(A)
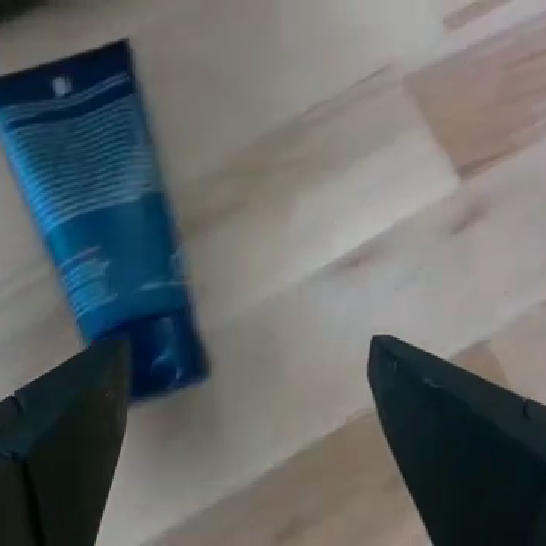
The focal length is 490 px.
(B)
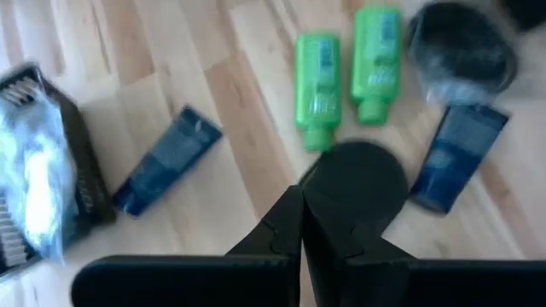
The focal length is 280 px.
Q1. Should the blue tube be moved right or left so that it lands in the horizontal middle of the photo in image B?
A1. left

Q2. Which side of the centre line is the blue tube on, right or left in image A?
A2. left

